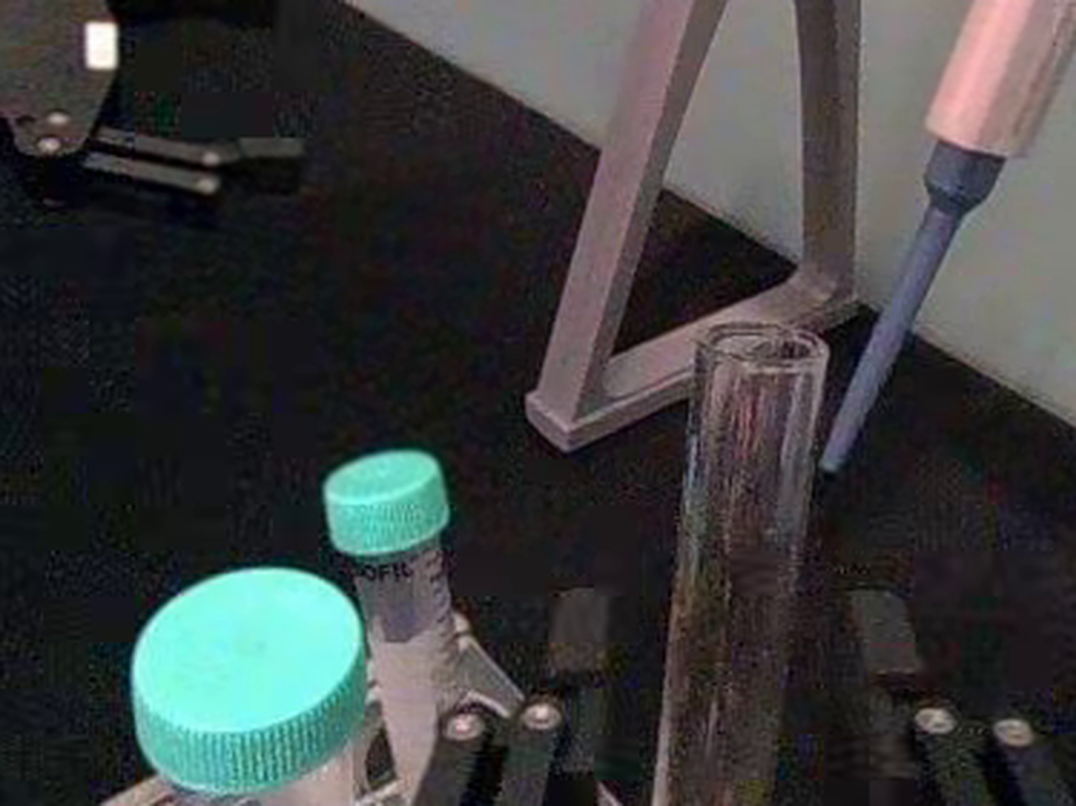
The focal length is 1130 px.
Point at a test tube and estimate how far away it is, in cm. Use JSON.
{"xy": [758, 374], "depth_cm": 13.3}
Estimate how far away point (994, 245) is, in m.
0.460
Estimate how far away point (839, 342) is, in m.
0.490
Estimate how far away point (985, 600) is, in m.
0.366
